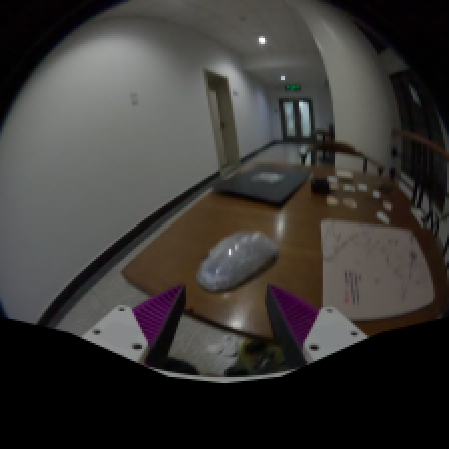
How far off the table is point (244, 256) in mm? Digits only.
25
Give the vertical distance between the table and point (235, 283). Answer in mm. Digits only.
0
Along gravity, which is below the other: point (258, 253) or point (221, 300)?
point (221, 300)
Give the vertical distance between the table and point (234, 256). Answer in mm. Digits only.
28
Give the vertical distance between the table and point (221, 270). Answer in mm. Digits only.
20
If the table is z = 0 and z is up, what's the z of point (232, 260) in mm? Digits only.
26
